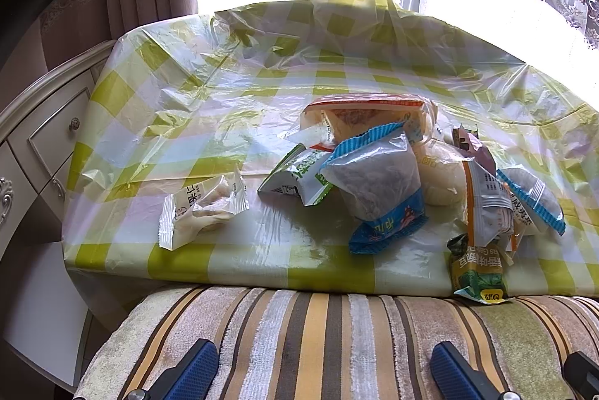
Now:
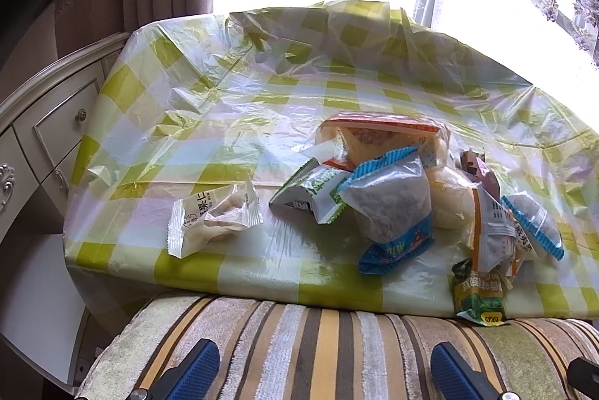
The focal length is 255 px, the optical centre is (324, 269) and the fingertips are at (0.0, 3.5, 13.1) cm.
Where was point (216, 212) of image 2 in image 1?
[204, 202]
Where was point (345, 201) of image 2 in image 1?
[330, 181]
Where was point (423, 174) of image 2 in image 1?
[409, 149]
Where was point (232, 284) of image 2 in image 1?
[222, 273]
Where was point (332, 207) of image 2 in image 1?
[319, 189]
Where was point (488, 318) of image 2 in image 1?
[488, 296]
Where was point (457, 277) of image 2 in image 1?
[454, 253]
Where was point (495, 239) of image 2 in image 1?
[490, 211]
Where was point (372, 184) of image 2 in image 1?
[355, 161]
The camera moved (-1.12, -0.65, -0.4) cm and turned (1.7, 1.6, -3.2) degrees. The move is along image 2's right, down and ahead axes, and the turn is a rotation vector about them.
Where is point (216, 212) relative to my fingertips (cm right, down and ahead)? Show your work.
In image 1: (204, 202)
Lens distortion: too large to triangulate
Depth: about 17.3 cm
Right of the camera: about -7.9 cm
Down from the camera: about -4.2 cm
From the fingertips = (right, down, depth) - fingertips = (-7.9, -4.2, 17.3) - (0.0, 3.5, 13.1) = (-7.9, -7.7, 4.2) cm
Is that point where the fingertips would close? no
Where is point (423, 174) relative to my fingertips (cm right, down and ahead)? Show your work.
In image 1: (409, 149)
Lens distortion: noticeable, but triangulation still works here
Corrected for the turn = (409, 149) rotated by (-1.7, -1.6, 3.2) degrees = (406, 164)
Parallax in x = 406 - 423 = -17 px
Pixels from centre = 406 - 324 = 82 px
Depth = (focal length * move right - pixels from centre * move ahead) / parallax = (255 * (-1.12) - 82 * (-0.4)) / (-17) = (-285.6 - (-32.8)) / (-17) = -252.8 / (-17) = 14.9 cm
Right of the camera: about 6.5 cm
Down from the camera: about -6.1 cm
From the fingertips = (right, down, depth) - fingertips = (6.5, -6.1, 14.9) - (0.0, 3.5, 13.1) = (6.5, -9.6, 1.8) cm
Is that point where the fingertips would close? no
